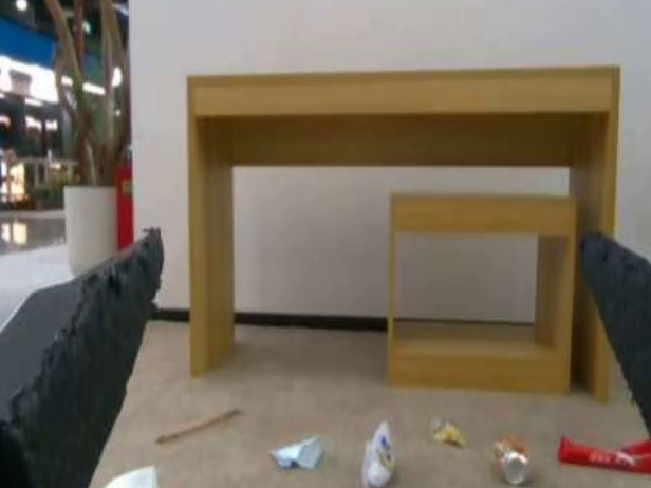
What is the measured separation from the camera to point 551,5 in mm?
2005

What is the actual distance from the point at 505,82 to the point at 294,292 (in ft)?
3.655

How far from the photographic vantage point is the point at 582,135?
1.645 metres

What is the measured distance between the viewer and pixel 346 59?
2.117 metres

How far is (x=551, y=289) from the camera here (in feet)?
5.468

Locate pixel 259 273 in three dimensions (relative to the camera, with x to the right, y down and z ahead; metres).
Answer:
(-0.290, 0.095, 2.251)

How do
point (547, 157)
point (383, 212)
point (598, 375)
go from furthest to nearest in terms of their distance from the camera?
point (383, 212) > point (547, 157) > point (598, 375)

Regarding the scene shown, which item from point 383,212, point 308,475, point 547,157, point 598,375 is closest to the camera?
point 308,475

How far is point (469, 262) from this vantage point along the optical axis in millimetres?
2102

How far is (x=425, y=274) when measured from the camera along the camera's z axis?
2133mm

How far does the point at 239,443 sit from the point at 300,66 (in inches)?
50.90

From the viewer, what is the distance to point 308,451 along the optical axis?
3.864 feet

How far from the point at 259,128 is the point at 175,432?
3.012ft

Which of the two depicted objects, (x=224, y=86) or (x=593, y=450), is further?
(x=224, y=86)

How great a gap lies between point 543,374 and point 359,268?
2.823ft

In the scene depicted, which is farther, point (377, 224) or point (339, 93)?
point (377, 224)

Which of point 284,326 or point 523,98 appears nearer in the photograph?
point 523,98

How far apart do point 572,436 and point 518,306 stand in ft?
2.705

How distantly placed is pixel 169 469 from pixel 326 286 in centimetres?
113.8

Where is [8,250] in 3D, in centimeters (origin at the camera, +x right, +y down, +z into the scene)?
(-267.4, 4.3, 432.9)

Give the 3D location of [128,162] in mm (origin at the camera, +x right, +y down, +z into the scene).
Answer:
(-958, -299, 2497)

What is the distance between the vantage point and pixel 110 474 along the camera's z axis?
3.733 feet

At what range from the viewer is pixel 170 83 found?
2.241 metres
